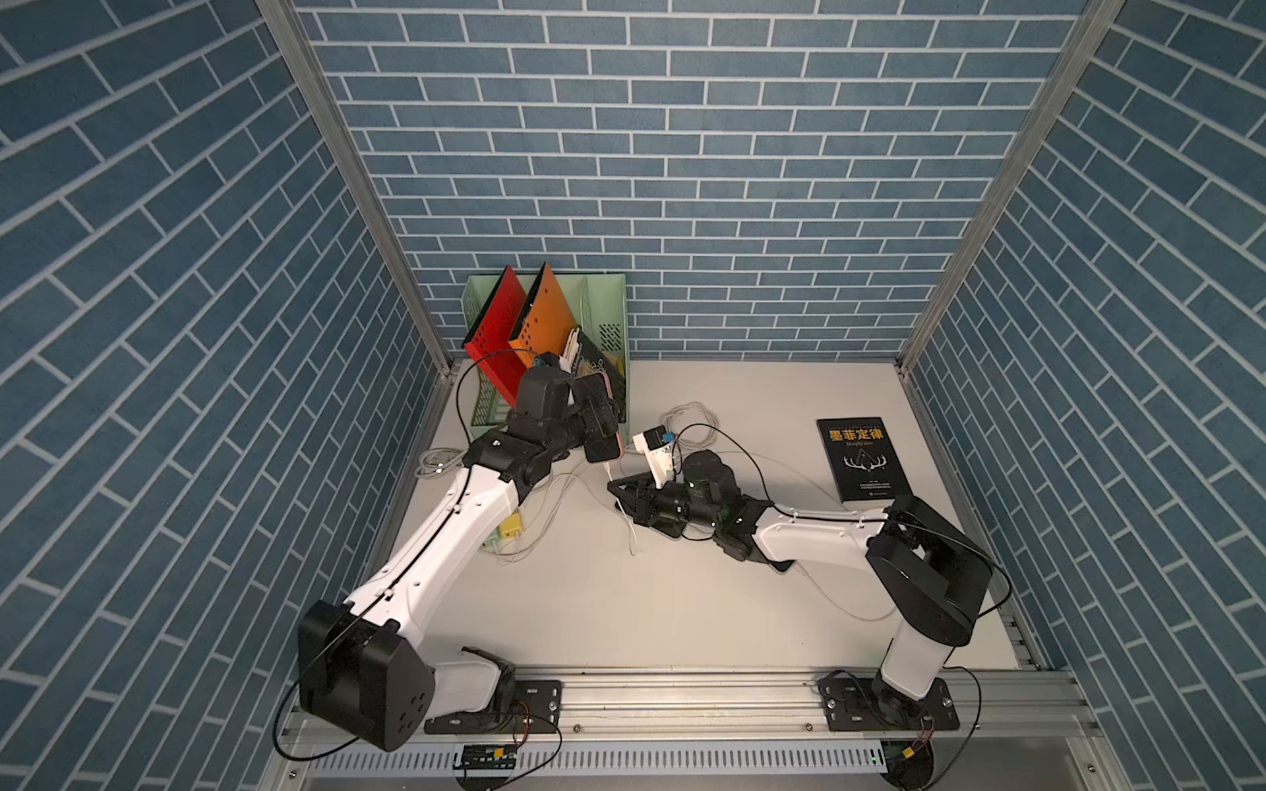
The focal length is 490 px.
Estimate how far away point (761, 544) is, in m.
0.64
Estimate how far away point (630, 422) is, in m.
1.11
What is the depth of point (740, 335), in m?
1.21
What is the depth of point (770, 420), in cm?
110.5
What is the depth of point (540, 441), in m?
0.59
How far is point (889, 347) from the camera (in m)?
1.25
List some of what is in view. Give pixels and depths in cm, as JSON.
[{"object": "black book with deer", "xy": [866, 441], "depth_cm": 106.2}]
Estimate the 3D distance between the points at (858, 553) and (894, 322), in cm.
84.0
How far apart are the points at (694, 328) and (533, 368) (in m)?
0.65
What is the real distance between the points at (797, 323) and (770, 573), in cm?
60.1
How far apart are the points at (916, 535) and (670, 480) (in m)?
0.36
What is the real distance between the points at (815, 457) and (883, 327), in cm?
39.6
